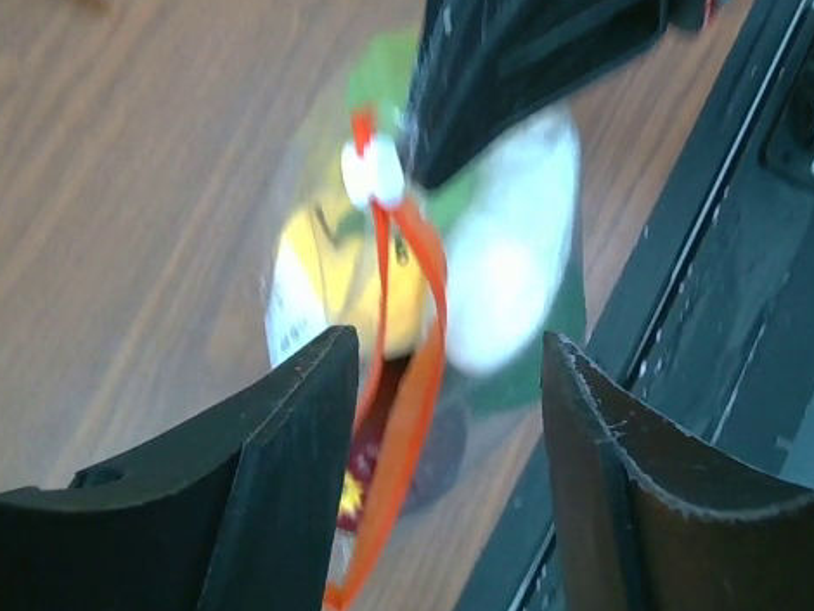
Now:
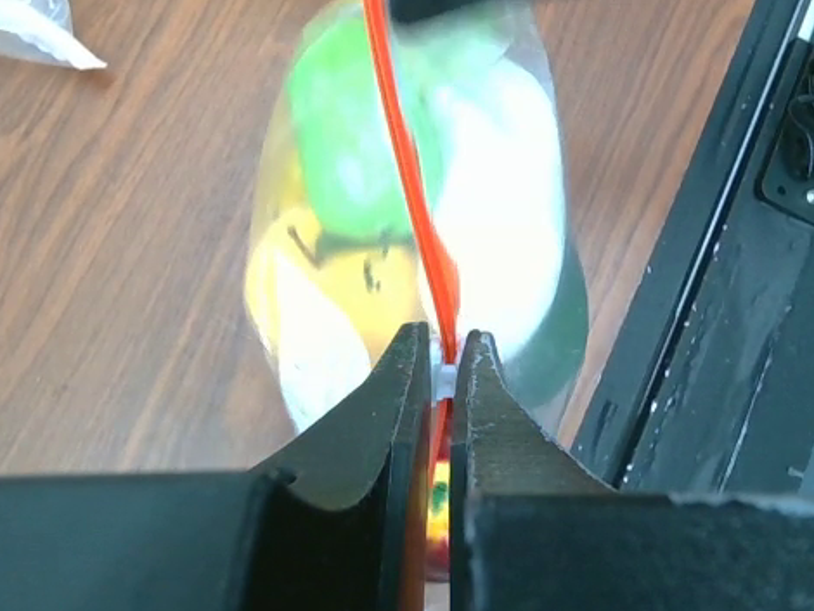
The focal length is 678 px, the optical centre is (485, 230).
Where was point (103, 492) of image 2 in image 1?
on the gripper
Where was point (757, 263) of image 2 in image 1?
[757, 231]
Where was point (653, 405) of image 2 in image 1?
[643, 367]
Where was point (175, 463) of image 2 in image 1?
[155, 394]
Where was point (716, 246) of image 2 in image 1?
[716, 211]
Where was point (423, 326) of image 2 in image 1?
moved
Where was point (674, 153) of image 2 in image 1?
[679, 114]
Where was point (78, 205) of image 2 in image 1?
[69, 130]
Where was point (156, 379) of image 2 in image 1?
[139, 310]
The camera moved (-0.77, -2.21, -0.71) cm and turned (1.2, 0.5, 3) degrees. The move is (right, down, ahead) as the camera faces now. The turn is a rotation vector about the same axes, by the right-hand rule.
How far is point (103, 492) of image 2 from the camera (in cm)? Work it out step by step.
In image 1: it moves with the camera, so can't triangulate
Estimated depth ≈ 3.3 cm
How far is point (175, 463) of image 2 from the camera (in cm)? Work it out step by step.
In image 1: (155, 394)
Lens distortion: small
Without the rotation = (155, 394) rotated by (-1.2, -0.5, -3) degrees = (155, 427)
Disparity in y = 427 - 463 = -36 px
Pixels from centre = 427 - 230 = 197 px
Depth = (focal length × move down - pixels from centre × move ahead) / disparity = (678 × (-2.21) - 197 × (-0.71)) / (-36) = (-1498.38 - (-139.87)) / (-36) = -1358.51 / (-36) = 37.7 cm
